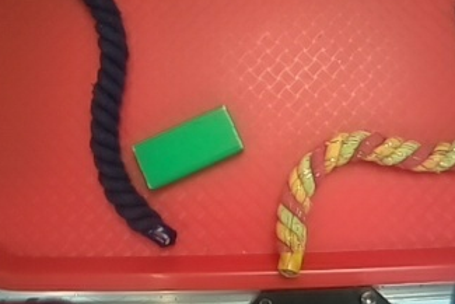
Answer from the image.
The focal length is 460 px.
Input: Along its longest axis, how long is the green block? Roughly is fine.
Output: about 0.06 meters
Input: How wide does the hand have to open to take the green block? Roughly is fine.
Output: about 0.03 meters
Input: Estimate depth: the red plastic tray. Roughly is fine.
Output: about 0.26 meters
Input: How far is the green block from me, looking through this camera? Roughly is fine.
Output: about 0.27 meters
